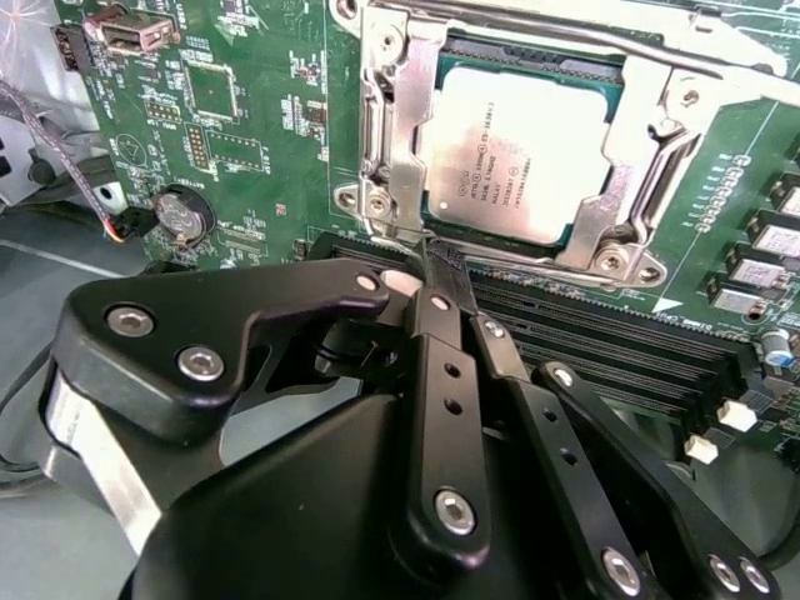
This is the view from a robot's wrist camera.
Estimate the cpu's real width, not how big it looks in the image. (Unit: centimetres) 4.6
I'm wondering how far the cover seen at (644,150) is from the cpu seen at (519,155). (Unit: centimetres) 2.9
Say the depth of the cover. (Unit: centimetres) 11.6
